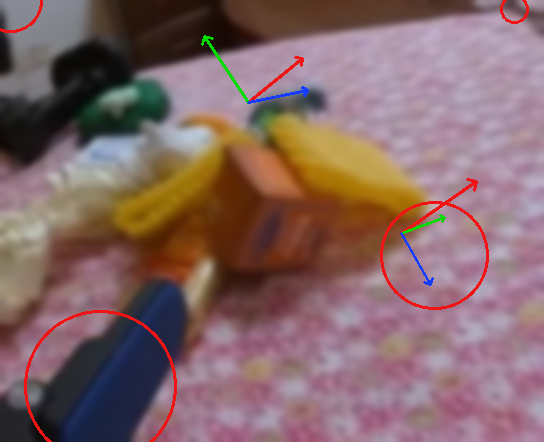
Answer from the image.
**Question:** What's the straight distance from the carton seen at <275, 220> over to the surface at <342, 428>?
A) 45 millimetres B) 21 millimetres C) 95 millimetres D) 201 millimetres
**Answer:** C) 95 millimetres

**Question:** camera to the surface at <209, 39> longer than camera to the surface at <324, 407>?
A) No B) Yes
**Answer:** B) Yes

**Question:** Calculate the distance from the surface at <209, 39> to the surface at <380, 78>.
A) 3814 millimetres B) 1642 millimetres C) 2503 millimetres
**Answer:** B) 1642 millimetres

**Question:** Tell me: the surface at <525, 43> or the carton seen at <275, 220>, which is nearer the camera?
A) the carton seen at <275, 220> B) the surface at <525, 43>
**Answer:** A) the carton seen at <275, 220>

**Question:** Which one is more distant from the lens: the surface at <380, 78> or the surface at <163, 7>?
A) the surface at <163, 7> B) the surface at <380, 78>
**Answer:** A) the surface at <163, 7>

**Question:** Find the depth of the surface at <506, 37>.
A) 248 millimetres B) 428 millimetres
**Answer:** B) 428 millimetres

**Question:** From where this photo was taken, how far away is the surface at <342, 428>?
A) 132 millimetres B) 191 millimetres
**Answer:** B) 191 millimetres

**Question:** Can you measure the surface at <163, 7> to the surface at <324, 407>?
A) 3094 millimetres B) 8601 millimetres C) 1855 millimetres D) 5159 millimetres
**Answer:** C) 1855 millimetres

